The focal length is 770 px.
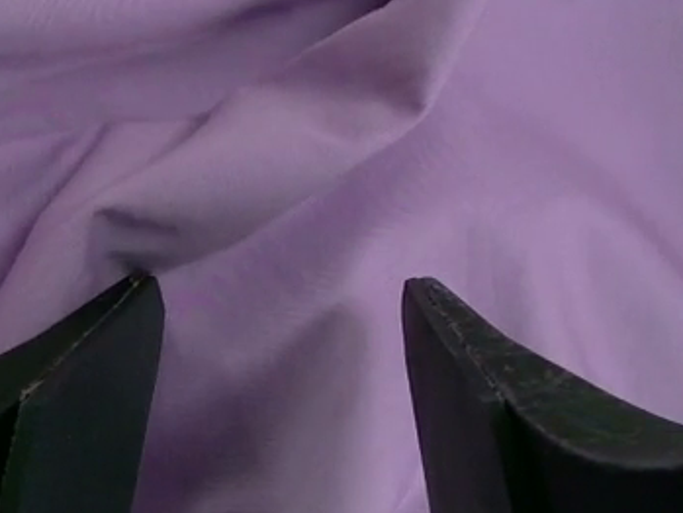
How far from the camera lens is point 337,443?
0.167 metres

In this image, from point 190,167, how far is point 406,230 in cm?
5.6

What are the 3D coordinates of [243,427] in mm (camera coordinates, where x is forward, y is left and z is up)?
(162, 21, -36)

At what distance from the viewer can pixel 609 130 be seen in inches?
8.56

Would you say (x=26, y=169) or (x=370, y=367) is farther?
(x=370, y=367)

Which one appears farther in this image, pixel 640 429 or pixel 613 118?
pixel 613 118

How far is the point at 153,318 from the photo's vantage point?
146 millimetres

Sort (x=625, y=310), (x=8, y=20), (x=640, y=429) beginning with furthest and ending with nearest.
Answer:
(x=625, y=310), (x=8, y=20), (x=640, y=429)

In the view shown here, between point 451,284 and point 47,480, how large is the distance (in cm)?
11.5

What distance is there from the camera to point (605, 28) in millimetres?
214

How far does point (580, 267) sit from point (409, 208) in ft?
0.183

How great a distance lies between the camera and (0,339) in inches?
5.09

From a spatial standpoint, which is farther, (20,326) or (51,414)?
(20,326)

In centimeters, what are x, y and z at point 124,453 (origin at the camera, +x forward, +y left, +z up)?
(12.5, 3.5, -3.2)

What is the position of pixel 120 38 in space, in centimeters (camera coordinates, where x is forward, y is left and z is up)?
(14.6, 4.3, 4.3)

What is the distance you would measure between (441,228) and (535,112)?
0.152ft

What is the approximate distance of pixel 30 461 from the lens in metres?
0.083

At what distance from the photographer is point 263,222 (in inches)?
6.01

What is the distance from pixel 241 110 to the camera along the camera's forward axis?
15.5 centimetres

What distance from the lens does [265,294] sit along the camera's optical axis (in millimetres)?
163

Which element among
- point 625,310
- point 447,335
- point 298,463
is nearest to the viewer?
point 447,335

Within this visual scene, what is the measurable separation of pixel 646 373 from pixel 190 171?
0.143m

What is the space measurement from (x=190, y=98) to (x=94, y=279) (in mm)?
45
